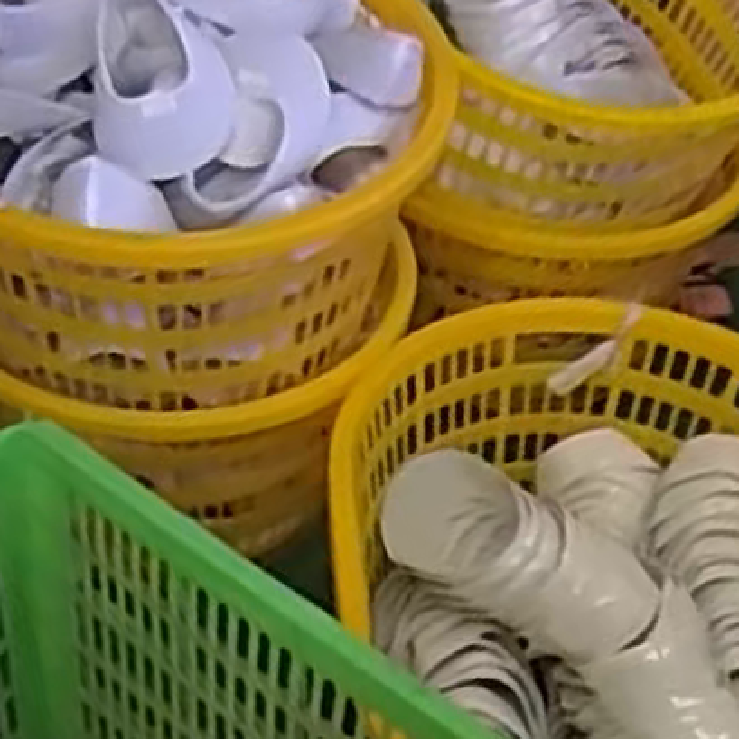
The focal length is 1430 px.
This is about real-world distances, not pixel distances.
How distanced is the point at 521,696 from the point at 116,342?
1.506 feet

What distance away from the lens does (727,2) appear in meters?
1.608

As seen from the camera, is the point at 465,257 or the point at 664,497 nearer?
the point at 664,497

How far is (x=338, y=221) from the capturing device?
1.061 m

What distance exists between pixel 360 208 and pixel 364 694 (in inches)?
14.39

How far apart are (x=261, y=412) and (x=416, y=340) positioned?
0.164 metres

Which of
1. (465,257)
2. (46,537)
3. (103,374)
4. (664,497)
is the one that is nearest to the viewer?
(46,537)

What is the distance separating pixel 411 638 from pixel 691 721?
0.899ft

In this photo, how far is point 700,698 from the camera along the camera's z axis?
1.119 meters

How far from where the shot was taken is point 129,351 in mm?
1159

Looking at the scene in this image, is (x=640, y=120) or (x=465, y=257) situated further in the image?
(x=465, y=257)

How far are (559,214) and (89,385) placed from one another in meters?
0.506

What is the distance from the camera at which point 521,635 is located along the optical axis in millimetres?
1207

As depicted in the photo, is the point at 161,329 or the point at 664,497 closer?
the point at 161,329

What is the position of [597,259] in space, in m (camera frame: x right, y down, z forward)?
(0.227, -0.111, 1.461)

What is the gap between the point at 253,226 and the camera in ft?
3.361

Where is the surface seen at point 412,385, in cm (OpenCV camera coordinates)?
(3.8, 1.5, 128.8)

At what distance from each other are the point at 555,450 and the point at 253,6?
0.513 metres

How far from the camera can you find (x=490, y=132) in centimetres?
133.4

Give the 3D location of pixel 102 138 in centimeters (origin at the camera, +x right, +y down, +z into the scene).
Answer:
(-20.2, -17.5, 107.1)

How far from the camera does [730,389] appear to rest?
133.3cm

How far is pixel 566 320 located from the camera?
1352mm

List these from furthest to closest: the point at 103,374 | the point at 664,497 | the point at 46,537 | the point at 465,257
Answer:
the point at 465,257 > the point at 664,497 > the point at 103,374 > the point at 46,537
